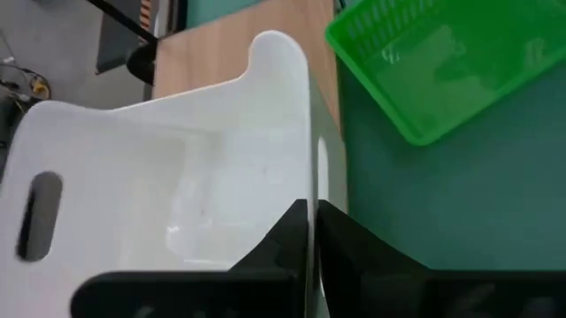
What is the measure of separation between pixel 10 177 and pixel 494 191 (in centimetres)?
31.8

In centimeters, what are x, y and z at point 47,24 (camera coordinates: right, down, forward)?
(-200.5, -115.8, 238.7)

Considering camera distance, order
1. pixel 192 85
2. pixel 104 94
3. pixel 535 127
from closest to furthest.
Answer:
pixel 535 127
pixel 192 85
pixel 104 94

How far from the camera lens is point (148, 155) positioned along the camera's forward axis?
227mm

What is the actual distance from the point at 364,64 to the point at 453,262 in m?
0.169

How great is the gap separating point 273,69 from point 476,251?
177 millimetres

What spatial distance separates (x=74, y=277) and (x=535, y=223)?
1.009ft

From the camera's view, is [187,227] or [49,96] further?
[49,96]

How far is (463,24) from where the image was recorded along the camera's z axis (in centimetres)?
21.6

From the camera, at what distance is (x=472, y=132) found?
7.93 inches

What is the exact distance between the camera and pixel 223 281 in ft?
0.115

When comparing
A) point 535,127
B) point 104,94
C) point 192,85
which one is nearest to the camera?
point 535,127

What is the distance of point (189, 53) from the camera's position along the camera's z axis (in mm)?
334

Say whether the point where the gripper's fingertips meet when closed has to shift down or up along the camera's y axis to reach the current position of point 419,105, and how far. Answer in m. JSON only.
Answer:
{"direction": "up", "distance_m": 0.062}

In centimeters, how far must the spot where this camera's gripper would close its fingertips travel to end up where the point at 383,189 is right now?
13.0

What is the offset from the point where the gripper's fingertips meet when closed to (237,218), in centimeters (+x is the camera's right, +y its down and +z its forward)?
(-4.4, 2.1, 9.2)

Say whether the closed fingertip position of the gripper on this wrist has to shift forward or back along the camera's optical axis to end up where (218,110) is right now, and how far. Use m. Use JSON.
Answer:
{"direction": "forward", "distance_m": 0.088}

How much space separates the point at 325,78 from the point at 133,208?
0.190 metres

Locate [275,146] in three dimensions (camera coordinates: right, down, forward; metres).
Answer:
(-0.007, -0.011, 0.200)

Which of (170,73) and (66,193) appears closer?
(66,193)

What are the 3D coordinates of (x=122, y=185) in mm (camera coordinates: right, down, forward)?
(-127, 19, 221)

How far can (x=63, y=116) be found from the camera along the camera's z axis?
0.201 metres

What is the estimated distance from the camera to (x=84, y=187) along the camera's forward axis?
20.6 centimetres

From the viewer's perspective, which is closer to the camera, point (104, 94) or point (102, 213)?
point (102, 213)

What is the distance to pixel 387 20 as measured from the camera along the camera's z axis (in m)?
0.230

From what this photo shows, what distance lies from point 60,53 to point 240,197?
2788mm

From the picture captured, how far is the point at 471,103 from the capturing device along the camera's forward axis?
0.204 m
